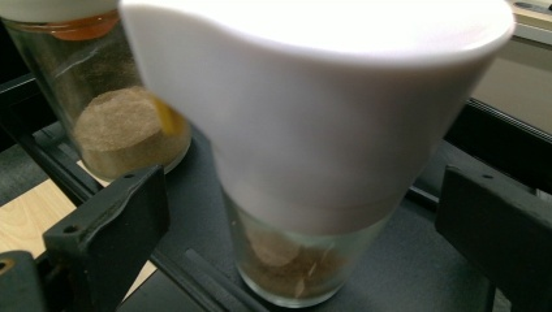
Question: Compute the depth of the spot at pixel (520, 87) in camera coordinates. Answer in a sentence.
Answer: The spot at pixel (520, 87) is at a depth of 1.19m.

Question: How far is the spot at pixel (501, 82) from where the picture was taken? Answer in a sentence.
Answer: The distance from the camera to the spot at pixel (501, 82) comes out to 1.22m.

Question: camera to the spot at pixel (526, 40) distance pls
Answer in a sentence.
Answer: In this image, the depth of the spot at pixel (526, 40) is roughly 1.10m.

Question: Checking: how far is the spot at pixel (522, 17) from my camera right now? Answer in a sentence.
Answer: From the viewpoint of this photo, the spot at pixel (522, 17) is 1.09m away.

